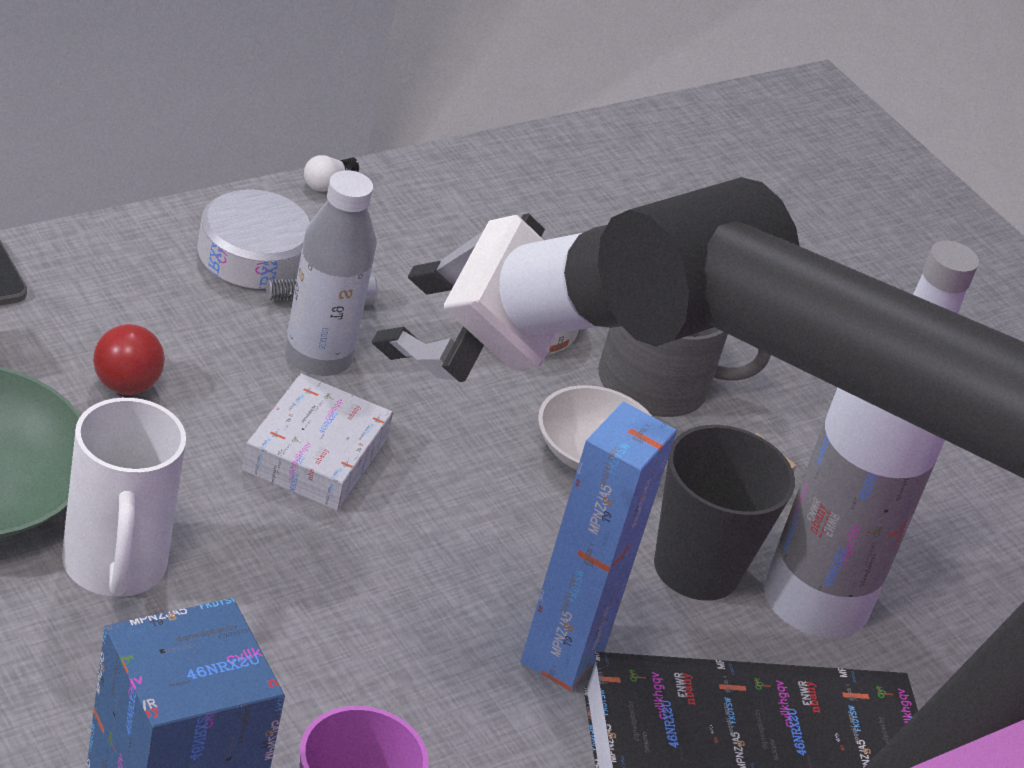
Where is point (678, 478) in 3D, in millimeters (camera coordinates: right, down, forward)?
(109, 62, 1550)

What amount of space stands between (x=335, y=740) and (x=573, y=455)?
385 millimetres

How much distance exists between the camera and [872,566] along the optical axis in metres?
1.562

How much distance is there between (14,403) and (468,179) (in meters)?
0.481

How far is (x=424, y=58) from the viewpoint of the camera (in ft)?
11.865

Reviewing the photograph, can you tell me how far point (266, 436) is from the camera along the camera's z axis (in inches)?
63.08

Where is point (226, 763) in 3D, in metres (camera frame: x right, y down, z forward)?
(-0.147, 0.196, 1.220)

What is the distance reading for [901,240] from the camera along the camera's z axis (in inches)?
77.90

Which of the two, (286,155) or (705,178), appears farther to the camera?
(286,155)

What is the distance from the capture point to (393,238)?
184.2 centimetres

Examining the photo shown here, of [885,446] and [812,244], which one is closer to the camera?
[885,446]

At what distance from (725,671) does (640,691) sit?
0.207 ft

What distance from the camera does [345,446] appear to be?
161.0 centimetres

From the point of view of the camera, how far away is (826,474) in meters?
1.530

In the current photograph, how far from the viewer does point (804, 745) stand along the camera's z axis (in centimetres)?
147.6

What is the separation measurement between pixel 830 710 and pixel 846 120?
75.2cm

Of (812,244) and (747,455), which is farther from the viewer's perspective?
(812,244)
